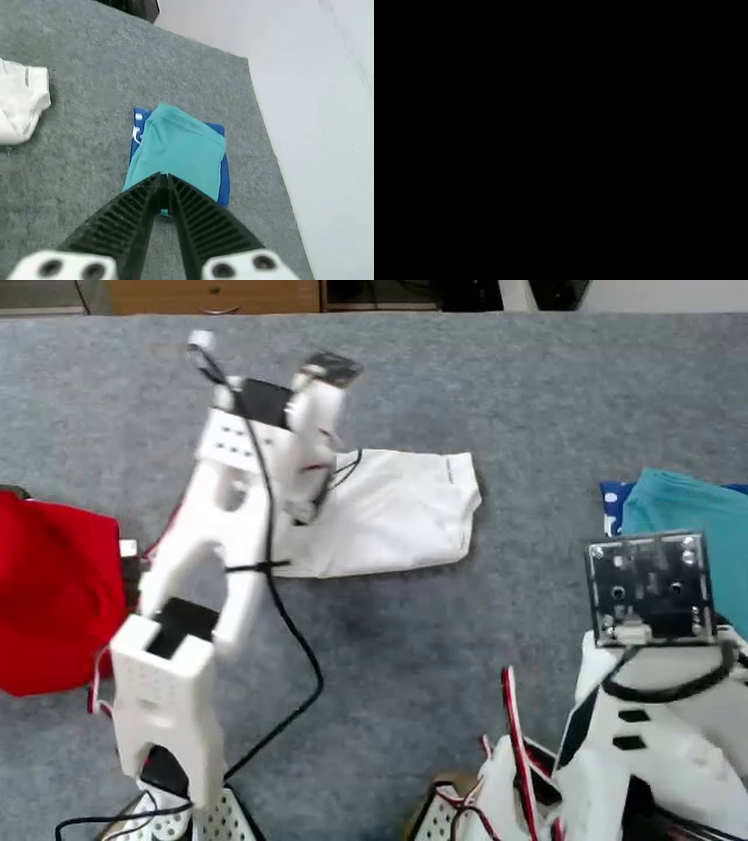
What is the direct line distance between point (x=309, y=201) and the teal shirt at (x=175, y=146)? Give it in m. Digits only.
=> 0.32
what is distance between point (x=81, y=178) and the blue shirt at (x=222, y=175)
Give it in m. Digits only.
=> 0.23
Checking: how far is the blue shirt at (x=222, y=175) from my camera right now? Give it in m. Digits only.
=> 0.47
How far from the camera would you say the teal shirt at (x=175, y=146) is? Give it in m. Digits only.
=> 0.41
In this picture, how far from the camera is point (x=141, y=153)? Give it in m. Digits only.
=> 0.38
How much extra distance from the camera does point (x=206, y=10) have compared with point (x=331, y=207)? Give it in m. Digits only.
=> 0.39
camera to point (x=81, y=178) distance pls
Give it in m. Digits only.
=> 0.35
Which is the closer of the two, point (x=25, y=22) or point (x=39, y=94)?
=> point (x=39, y=94)
